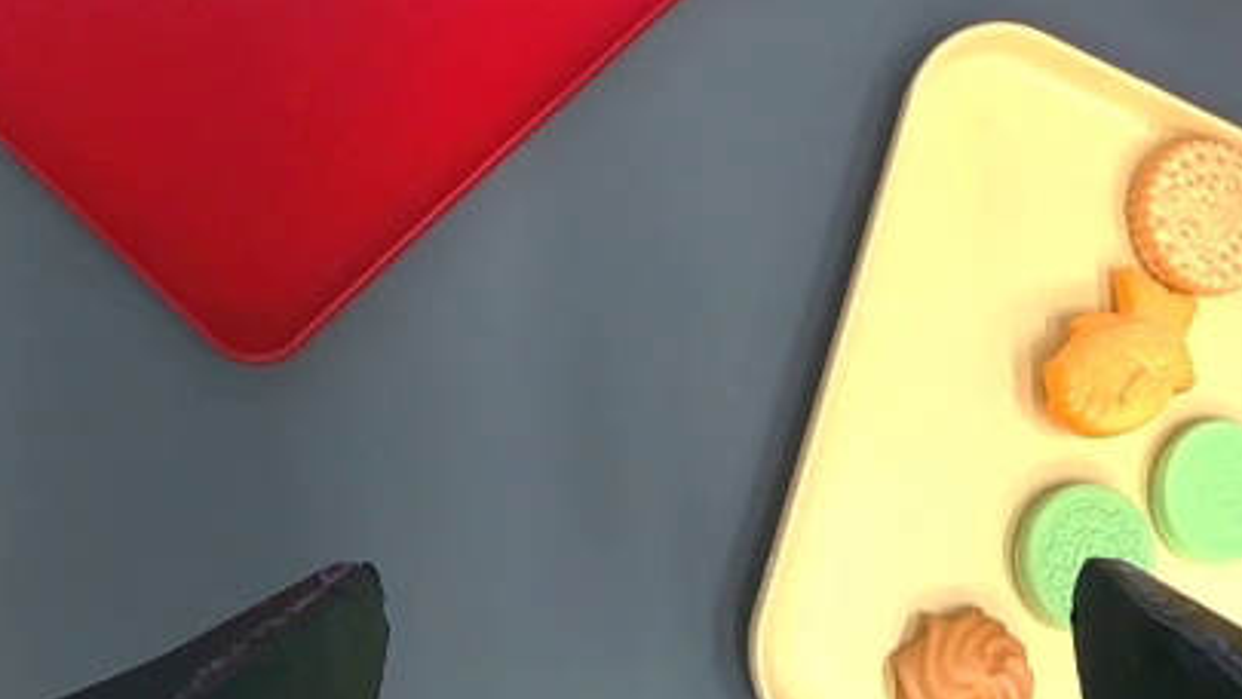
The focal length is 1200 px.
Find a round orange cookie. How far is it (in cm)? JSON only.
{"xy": [1197, 206], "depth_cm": 36.4}
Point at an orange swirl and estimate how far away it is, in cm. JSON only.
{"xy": [964, 682], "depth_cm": 33.1}
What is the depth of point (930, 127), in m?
0.352
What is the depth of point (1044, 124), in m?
0.363
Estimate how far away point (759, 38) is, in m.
0.341
